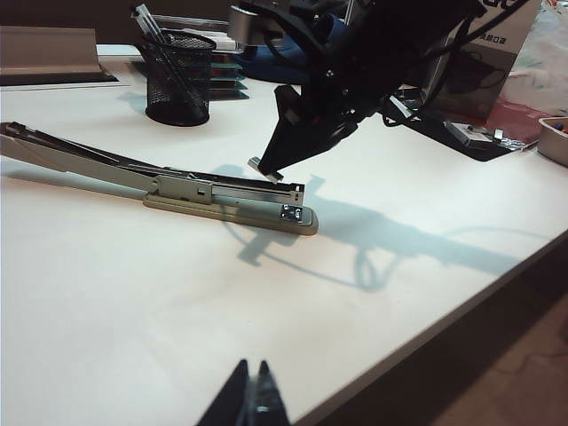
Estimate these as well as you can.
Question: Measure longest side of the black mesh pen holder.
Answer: about 12.9 centimetres

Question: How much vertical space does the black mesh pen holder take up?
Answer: about 9.5 centimetres

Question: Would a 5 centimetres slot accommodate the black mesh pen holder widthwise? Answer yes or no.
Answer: no

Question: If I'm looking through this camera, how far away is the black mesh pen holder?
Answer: about 49.7 centimetres

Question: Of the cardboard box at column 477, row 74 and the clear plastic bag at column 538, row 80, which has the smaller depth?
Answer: the cardboard box

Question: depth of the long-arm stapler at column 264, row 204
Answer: about 38.0 centimetres

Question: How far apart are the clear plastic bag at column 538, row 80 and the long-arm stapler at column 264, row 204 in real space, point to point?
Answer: about 80.2 centimetres

